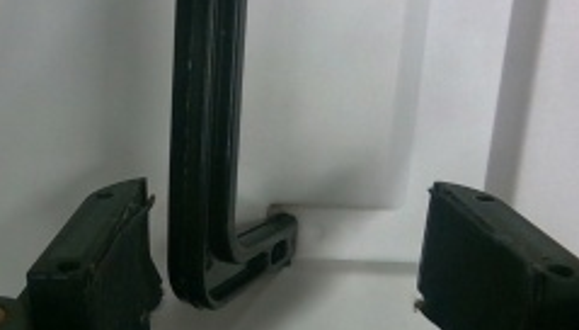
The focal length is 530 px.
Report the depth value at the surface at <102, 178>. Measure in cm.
12.4
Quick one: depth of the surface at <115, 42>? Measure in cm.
12.2
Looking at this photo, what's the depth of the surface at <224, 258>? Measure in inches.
3.4
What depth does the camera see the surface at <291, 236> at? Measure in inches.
4.9
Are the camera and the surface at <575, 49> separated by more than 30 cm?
No.
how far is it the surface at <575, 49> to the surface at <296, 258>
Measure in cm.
8.2
